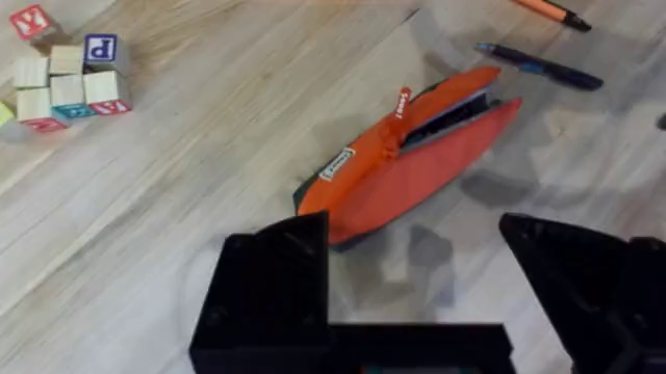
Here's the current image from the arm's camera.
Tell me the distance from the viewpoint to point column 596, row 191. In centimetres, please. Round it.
40
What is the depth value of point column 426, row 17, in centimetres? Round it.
43
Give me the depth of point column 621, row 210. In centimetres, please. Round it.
40
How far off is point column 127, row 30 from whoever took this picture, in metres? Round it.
0.40
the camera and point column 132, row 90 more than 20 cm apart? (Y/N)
Y.
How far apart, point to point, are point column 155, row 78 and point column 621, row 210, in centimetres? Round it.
51
